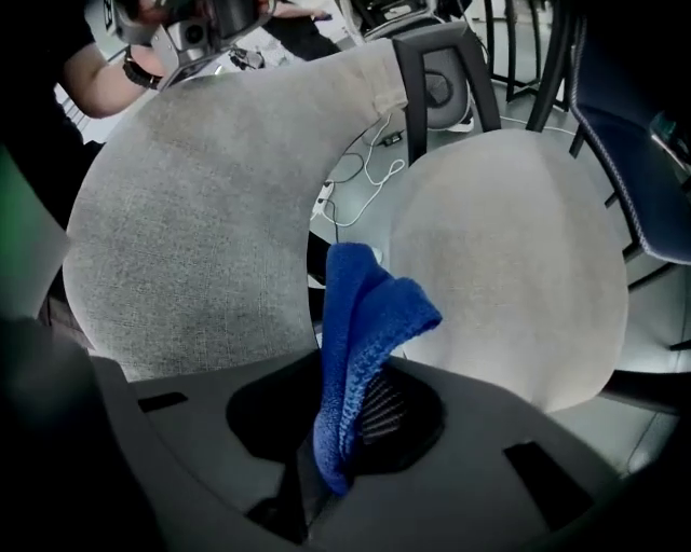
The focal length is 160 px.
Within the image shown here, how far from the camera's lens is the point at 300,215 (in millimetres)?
216

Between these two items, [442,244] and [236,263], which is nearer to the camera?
[236,263]

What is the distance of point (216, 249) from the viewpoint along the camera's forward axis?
13.6 centimetres

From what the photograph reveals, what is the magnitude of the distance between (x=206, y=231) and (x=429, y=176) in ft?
1.033

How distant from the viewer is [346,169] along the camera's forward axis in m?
0.979

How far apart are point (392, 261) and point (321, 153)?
197mm

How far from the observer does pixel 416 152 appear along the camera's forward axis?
0.277m

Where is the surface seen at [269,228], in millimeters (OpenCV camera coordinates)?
(-88, -51, 179)

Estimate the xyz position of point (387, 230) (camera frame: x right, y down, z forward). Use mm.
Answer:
(203, -193, 747)

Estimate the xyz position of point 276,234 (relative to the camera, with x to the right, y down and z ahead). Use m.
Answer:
(-0.082, -0.044, 0.187)

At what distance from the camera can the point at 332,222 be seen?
0.922 meters

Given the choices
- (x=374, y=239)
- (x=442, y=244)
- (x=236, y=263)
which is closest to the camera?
(x=236, y=263)

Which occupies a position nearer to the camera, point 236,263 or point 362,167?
point 236,263

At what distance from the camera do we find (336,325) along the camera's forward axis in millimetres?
92

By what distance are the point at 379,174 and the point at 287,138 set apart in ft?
2.719

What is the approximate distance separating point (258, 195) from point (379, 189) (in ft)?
2.622

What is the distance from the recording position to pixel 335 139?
0.206m

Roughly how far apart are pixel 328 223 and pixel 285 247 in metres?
0.774

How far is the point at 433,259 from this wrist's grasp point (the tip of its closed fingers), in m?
0.179

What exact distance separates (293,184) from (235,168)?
0.074 meters

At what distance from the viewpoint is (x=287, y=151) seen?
0.565 ft

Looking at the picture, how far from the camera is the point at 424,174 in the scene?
0.235 meters

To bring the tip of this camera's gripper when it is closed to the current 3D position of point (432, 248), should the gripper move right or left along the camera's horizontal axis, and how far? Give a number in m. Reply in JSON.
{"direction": "right", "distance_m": 0.130}

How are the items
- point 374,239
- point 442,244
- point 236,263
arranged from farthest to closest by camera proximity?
point 374,239, point 442,244, point 236,263

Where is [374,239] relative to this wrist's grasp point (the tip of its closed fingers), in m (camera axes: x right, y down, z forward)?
(0.150, -0.202, 0.658)
